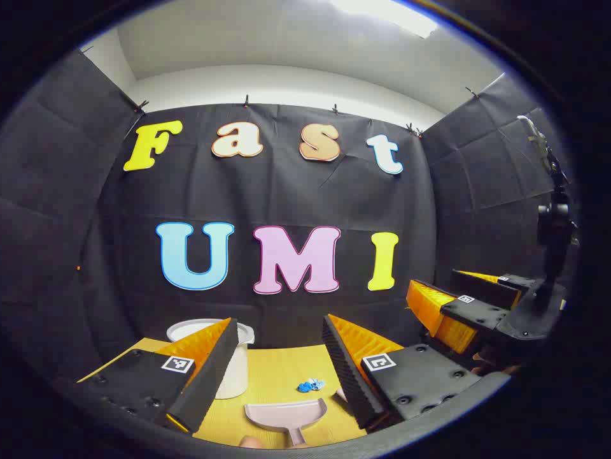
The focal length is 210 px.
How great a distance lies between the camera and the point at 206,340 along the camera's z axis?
0.294ft

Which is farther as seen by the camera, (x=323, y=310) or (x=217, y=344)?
(x=323, y=310)

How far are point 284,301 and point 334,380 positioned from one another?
40.1 cm

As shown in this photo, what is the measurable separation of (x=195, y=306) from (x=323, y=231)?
61.8 centimetres

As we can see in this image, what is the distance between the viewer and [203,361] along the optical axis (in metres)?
0.068

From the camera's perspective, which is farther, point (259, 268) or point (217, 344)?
point (259, 268)

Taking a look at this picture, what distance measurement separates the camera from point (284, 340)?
2.374 ft

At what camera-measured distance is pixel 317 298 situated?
2.546 feet

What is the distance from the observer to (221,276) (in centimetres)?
70.1

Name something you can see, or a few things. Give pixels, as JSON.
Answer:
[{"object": "pale pink dustpan", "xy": [286, 413]}, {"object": "white garbage bin", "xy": [238, 376]}, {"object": "black stand", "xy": [554, 229]}, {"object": "yellow desktop", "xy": [277, 376]}]

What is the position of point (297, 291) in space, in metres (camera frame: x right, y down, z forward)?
(-0.026, 0.273, 0.765)

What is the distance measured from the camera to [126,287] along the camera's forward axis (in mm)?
607

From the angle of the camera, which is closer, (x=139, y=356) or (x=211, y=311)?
(x=139, y=356)

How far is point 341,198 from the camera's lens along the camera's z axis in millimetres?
876

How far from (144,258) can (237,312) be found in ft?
1.553

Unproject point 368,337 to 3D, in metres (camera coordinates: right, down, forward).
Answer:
(0.039, 0.069, 0.098)

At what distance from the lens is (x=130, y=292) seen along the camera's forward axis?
607mm

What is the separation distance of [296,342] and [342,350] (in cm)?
79.3
